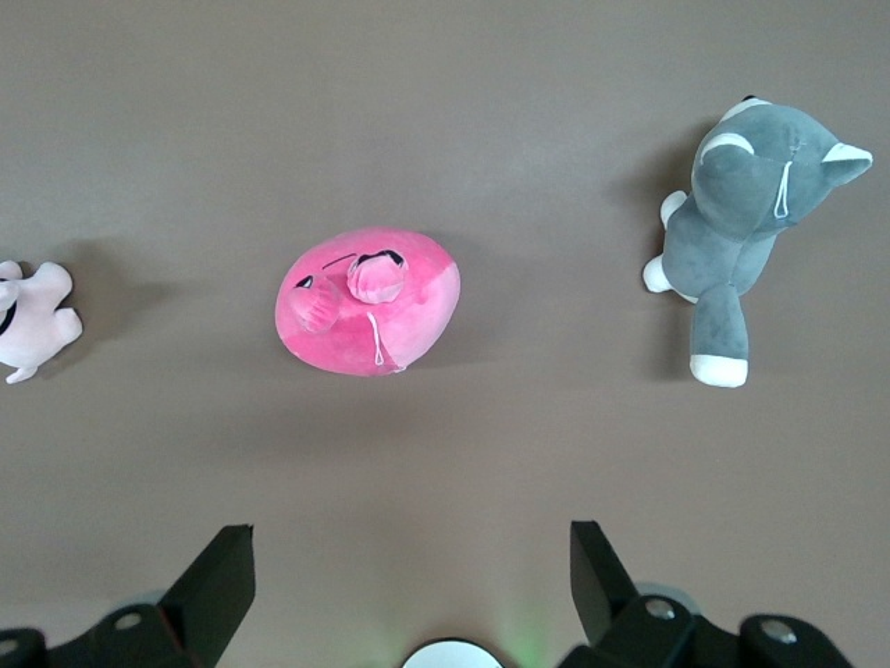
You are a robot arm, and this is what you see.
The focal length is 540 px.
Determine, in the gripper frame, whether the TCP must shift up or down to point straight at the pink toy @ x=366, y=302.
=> Up.
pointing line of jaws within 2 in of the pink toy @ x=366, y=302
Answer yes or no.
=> No.
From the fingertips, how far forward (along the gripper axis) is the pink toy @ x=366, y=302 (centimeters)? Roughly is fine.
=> 32 cm.
